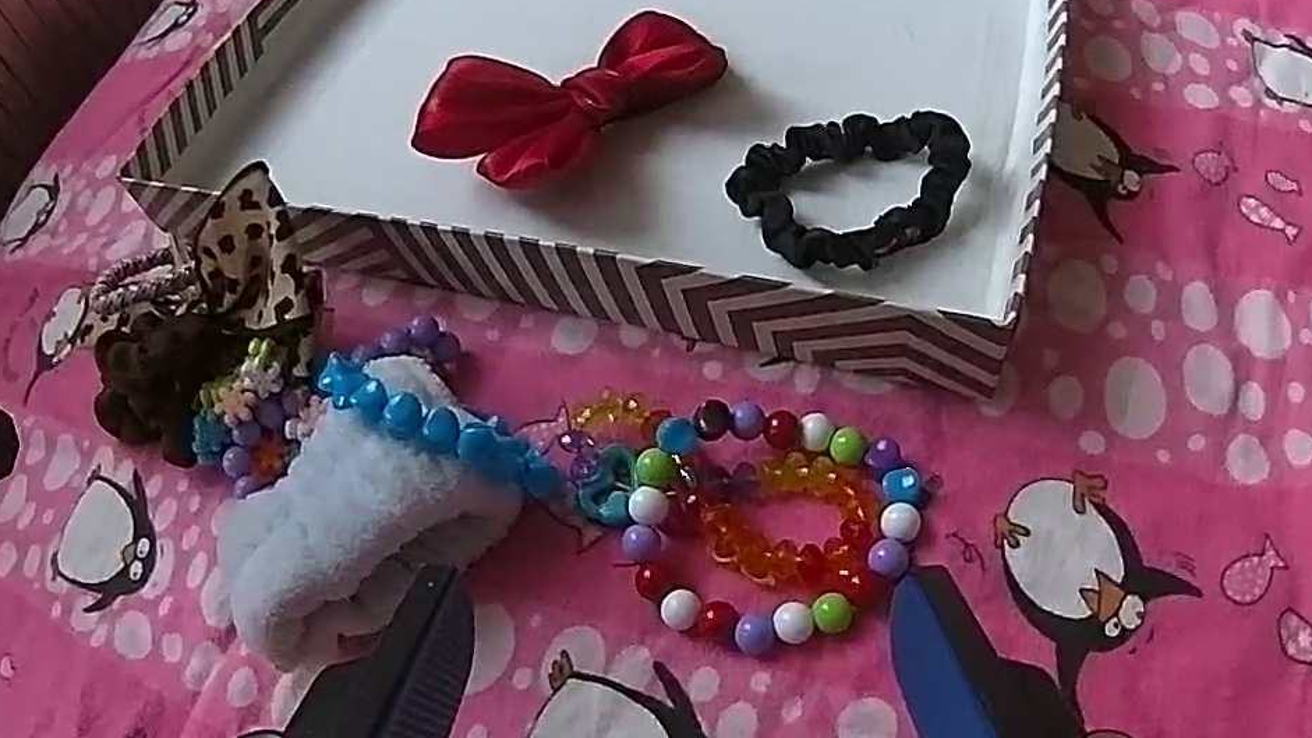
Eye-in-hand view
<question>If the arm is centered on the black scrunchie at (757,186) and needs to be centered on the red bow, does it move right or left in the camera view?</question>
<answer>left</answer>
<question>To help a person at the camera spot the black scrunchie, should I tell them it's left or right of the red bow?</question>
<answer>right</answer>
